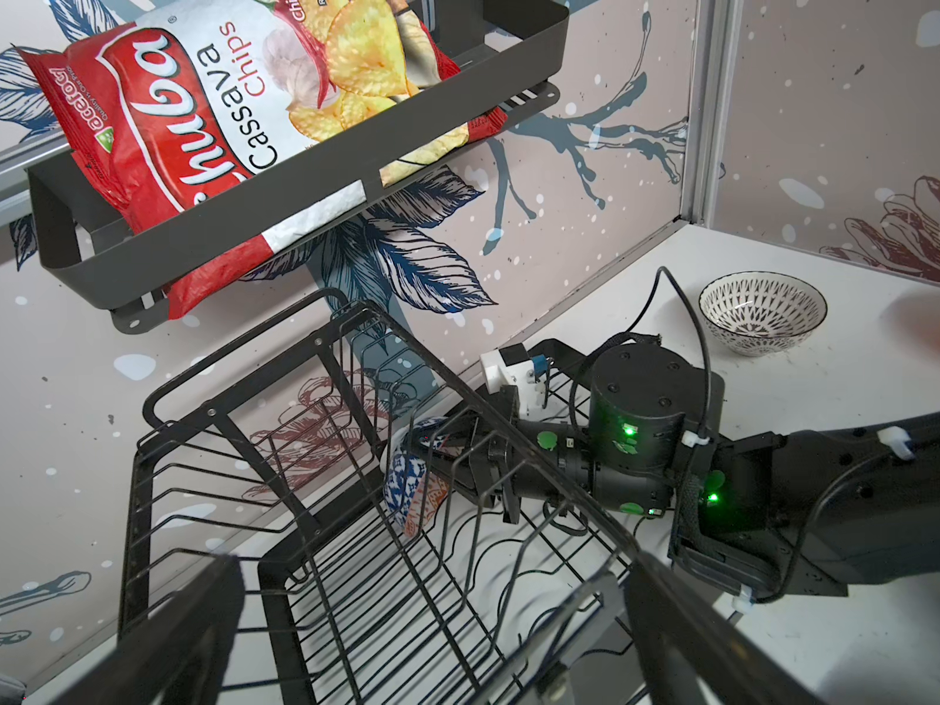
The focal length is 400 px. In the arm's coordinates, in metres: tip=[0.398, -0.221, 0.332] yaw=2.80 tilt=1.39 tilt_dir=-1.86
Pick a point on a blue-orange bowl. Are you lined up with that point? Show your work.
Blue-orange bowl: at (409, 494)
Where the gripper would land if lowered straight down: below the image
Error right in the image: about -0.080 m
Error up in the image: about 0.165 m
Image right, in the arm's axes = (cos(yaw), sin(yaw)) = (cos(2.80), sin(2.80)) = (-0.942, 0.335)
Image up, in the arm's axes = (-sin(yaw), cos(yaw)) = (-0.335, -0.942)
Move = error right * image right + error up * image up = -0.080 * (-0.942, 0.335) + 0.165 * (-0.335, -0.942) = (0.020, -0.182) m
New position = tip + move = (0.398, -0.221) + (0.020, -0.182) = (0.418, -0.403) m
Distance to move = sqrt(0.020^2 + (-0.182)^2) = 0.183 m
Lined up (within 0.02 m)? 0.183 >= 0.02, so no
